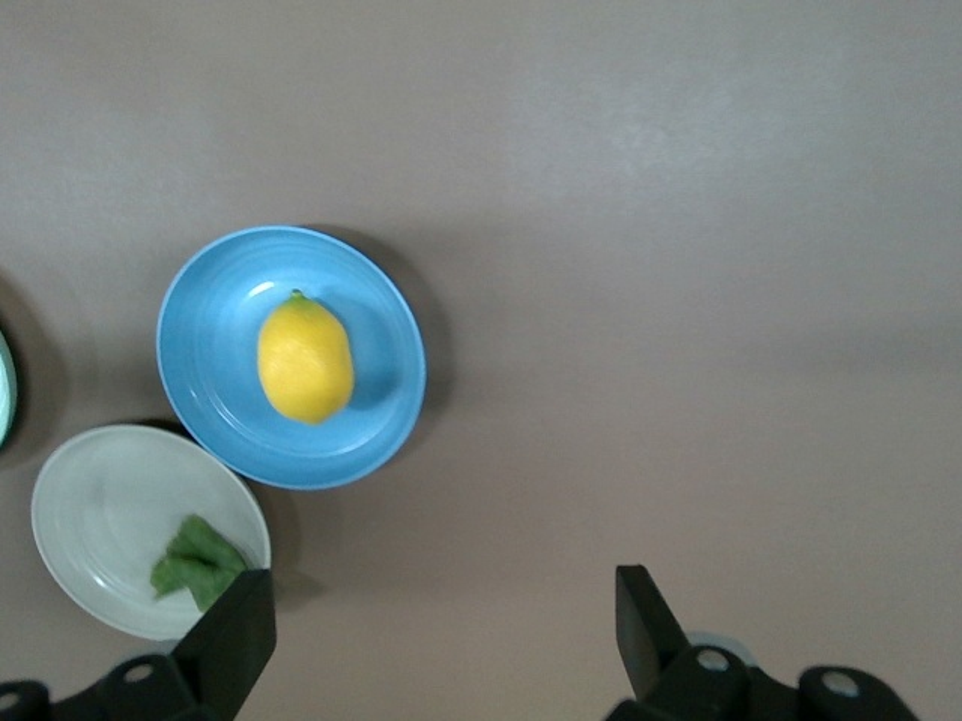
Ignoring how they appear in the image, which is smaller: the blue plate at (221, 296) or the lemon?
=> The lemon.
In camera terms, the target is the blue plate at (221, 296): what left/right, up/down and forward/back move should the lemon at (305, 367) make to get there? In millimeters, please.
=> 74 mm to the left, then 51 mm up, then 43 mm forward.
